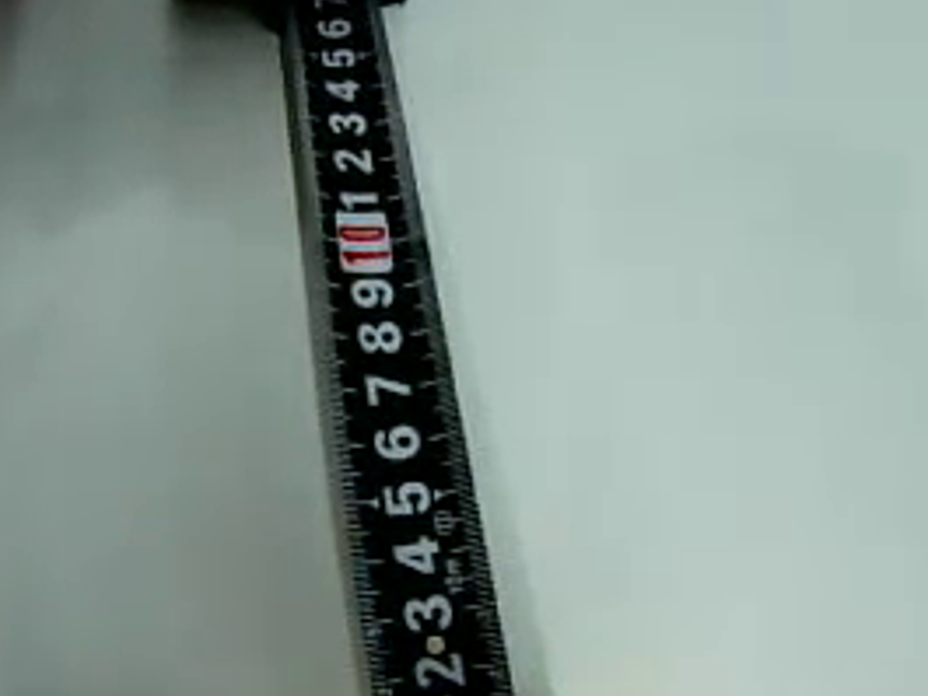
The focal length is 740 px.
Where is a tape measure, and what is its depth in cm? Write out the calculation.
Position in the image: (411, 533)
Edge pixels: (326, 406), (453, 382)
Size in the image = sqrt((453 - 326)**2 + (406 - 382)**2) = 129 px
Real size ~ 2.1 cm
Depth = focal length * real size / size in the image = 740 * 2.1 / 129 = 12.0 cm
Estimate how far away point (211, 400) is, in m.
0.144
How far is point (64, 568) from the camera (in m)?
0.135
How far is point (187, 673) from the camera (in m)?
0.129
